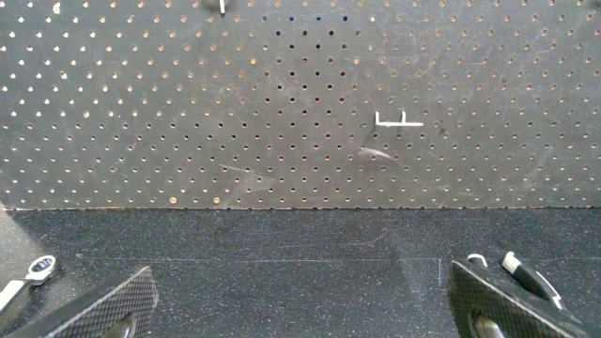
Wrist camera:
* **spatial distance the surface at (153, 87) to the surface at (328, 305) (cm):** 27.0
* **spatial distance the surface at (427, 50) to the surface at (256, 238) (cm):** 25.9
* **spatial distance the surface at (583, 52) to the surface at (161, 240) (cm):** 46.7
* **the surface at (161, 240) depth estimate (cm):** 32.2
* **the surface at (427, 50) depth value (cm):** 29.9
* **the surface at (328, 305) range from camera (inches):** 10.0
